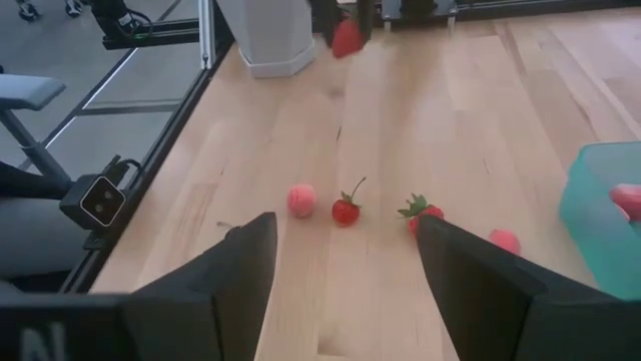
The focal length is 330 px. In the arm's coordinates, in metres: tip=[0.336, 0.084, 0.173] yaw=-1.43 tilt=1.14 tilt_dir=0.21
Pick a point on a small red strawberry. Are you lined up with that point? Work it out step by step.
Small red strawberry: at (346, 211)
Spot straight below the gripper: below the image
Offset right in the image ~ -0.009 m
Offset up in the image ~ 0.141 m
Image right, in the arm's axes = (cos(yaw), sin(yaw)) = (cos(-1.43), sin(-1.43)) = (0.140, -0.990)
Image up, in the arm's axes = (-sin(yaw), cos(yaw)) = (0.990, 0.140)
Move = offset right * image right + offset up * image up = -0.009 * (0.140, -0.990) + 0.141 * (0.990, 0.140) = (0.138, 0.029) m
New position = tip + move = (0.336, 0.084) + (0.138, 0.029) = (0.474, 0.113) m
Distance to move = sqrt(0.138**2 + 0.029**2) = 0.141 m
Lined up (within 0.02 m)? 0.141 >= 0.02, so no
